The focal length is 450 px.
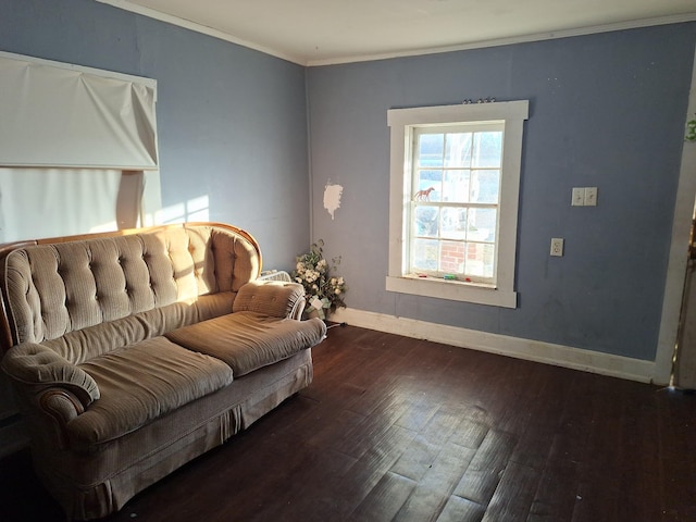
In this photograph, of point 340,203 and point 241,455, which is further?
point 340,203

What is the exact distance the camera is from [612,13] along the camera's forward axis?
2.61 meters

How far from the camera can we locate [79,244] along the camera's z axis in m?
2.33

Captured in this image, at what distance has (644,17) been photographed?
8.80 ft

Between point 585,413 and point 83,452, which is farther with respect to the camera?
point 585,413

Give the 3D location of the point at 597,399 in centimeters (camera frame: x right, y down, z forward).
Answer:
(153, 85, 277)

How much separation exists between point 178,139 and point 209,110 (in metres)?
0.35

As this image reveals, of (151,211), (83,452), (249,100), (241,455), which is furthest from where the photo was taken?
(249,100)

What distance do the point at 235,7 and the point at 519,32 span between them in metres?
1.83

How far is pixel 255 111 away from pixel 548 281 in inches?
100

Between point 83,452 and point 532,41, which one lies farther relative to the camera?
point 532,41

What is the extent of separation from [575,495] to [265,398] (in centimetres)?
157

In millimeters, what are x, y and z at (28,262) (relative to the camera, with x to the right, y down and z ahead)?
(-1490, 8, 2102)

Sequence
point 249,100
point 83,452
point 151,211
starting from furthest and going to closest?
point 249,100 > point 151,211 > point 83,452

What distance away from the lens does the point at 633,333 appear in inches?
118

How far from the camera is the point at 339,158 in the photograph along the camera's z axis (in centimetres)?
395

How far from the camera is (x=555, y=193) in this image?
311cm

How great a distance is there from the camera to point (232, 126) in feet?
10.9

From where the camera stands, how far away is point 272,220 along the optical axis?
3795 millimetres

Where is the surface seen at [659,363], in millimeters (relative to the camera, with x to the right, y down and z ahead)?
(2027, 669, 2930)

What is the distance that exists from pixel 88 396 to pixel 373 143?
2.79 metres

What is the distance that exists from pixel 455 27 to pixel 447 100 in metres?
0.59

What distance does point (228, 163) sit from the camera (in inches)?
132
